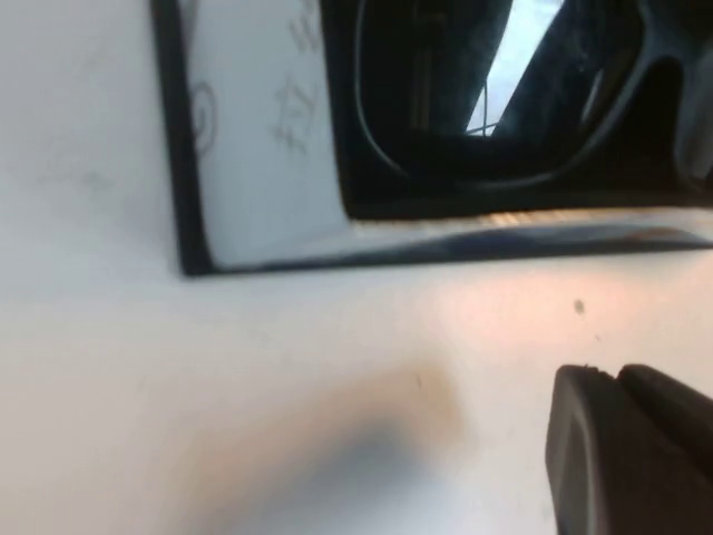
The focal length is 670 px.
Need depth of the spot at (651, 496) from the camera. Tell me briefly. Depth: 7.5 centimeters.
Can you estimate how far the spot at (158, 311) is from the spot at (651, 496)? Tell me briefly. 7.1 centimeters
Distance of the spot at (88, 265) relative to the spot at (40, 197)? Tell me briefly. Close to 1.1 centimeters.
How far off is the spot at (88, 265) from whoever took this picture? Answer in a sentence. The camera is 9.8 centimeters from the spot at (88, 265).
need distance the spot at (173, 104) to the spot at (598, 373)
Tell me briefly. Approximately 8.0 centimeters.
